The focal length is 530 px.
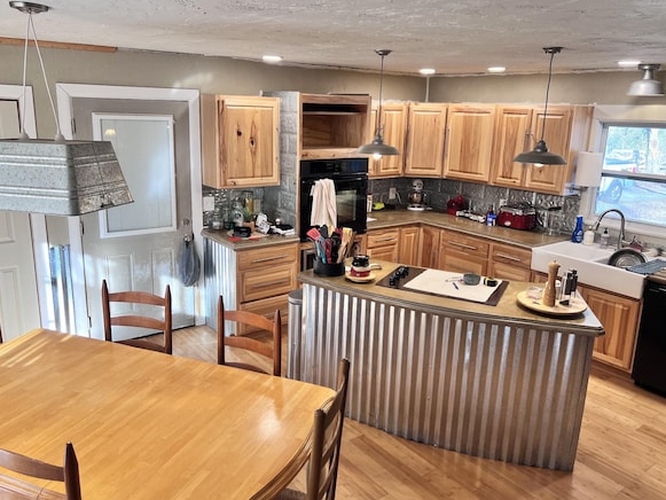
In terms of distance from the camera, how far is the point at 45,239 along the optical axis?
4.07 metres

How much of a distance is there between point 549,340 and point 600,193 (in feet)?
8.42

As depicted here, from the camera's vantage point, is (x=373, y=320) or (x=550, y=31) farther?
(x=373, y=320)

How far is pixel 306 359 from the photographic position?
3620mm

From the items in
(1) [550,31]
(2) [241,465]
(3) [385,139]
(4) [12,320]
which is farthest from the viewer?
(3) [385,139]

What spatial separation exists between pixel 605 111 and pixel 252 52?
306 centimetres

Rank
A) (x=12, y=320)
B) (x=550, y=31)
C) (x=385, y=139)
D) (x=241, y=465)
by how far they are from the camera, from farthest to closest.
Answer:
(x=385, y=139) > (x=12, y=320) > (x=550, y=31) > (x=241, y=465)

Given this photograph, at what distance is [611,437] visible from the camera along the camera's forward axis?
135 inches

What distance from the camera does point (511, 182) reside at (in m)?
5.14

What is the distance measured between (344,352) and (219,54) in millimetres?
2601

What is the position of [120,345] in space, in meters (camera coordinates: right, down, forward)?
(-1.14, 0.52, 2.90)

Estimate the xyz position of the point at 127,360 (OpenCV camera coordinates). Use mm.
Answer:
(-1030, 555, 2702)

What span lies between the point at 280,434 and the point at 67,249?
9.47ft

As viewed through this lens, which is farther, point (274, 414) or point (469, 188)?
point (469, 188)

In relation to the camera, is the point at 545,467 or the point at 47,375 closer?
the point at 47,375

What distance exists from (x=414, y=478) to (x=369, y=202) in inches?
135

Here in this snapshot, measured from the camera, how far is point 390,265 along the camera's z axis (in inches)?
149

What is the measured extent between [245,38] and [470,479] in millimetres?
2759

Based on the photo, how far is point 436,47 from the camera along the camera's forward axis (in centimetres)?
309

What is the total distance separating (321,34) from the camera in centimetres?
267

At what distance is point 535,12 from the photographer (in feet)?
6.25

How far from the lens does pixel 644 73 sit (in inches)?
164

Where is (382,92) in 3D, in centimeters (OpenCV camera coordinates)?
(54, -172, 582)
